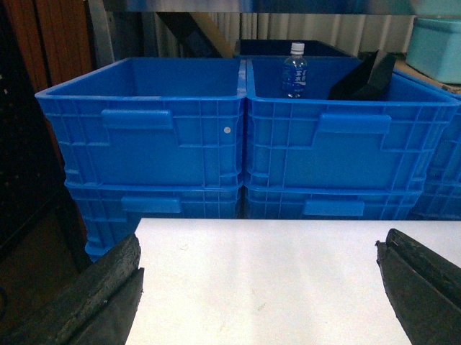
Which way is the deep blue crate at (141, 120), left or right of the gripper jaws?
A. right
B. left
B
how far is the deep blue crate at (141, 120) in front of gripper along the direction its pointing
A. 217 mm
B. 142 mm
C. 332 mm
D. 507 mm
C
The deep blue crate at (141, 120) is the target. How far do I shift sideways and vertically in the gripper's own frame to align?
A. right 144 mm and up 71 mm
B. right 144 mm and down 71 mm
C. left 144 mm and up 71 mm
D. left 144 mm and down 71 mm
D
